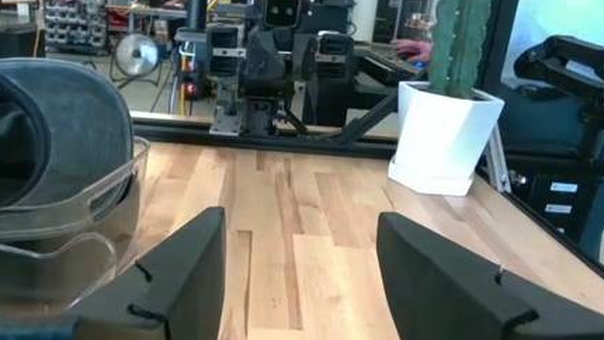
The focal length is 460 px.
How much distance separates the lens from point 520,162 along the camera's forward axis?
0.70 meters

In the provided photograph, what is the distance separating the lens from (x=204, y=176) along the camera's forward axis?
20.92 inches

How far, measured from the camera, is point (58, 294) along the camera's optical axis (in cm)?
32.0

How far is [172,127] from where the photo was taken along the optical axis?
66.0 centimetres

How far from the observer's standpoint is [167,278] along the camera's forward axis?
0.07m

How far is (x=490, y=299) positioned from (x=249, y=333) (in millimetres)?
271

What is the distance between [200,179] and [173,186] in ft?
0.11

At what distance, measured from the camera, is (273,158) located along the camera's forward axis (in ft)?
1.98

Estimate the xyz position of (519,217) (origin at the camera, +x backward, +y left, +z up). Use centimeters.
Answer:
(-51.6, -23.5, -5.1)

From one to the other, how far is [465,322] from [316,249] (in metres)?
0.35

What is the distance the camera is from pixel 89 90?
36.9 cm

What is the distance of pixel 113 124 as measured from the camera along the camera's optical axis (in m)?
0.37

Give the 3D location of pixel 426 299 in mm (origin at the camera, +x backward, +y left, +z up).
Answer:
(-85, -22, -23)

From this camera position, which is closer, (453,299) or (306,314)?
(453,299)

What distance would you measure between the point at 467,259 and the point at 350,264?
1.069ft

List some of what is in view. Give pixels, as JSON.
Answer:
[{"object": "white pot", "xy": [441, 144]}]

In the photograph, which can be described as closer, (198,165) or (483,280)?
(483,280)

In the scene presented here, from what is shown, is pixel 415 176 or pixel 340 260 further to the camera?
pixel 415 176
